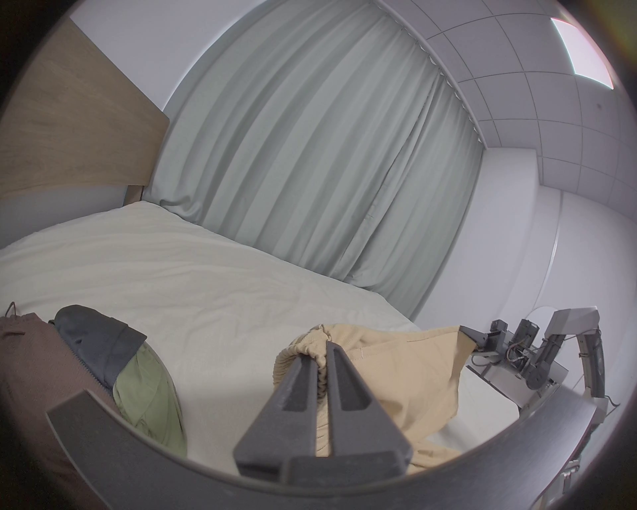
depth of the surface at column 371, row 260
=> 142.4 centimetres
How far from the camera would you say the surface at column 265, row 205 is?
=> 100.5 centimetres
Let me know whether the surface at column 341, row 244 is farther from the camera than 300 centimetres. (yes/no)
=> no
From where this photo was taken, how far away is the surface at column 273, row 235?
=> 108.9 centimetres
